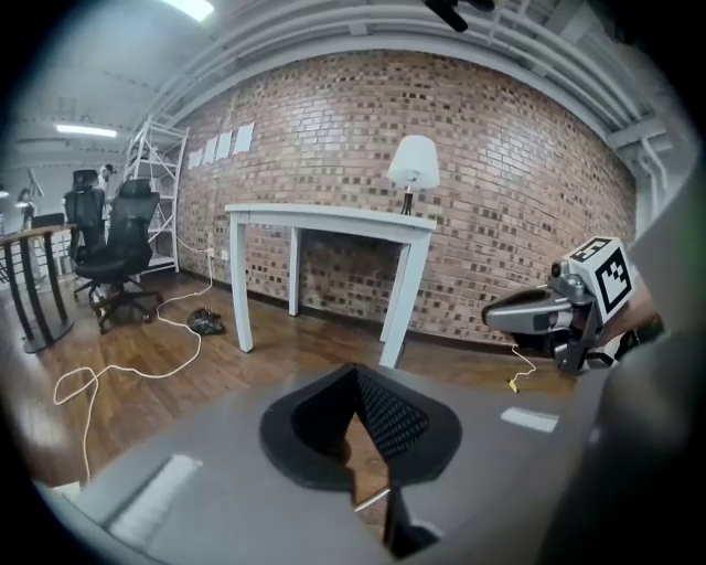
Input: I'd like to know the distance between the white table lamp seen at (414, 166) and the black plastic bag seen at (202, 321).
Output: 136.1 cm
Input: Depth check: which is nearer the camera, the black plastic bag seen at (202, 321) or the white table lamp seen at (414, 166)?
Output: the white table lamp
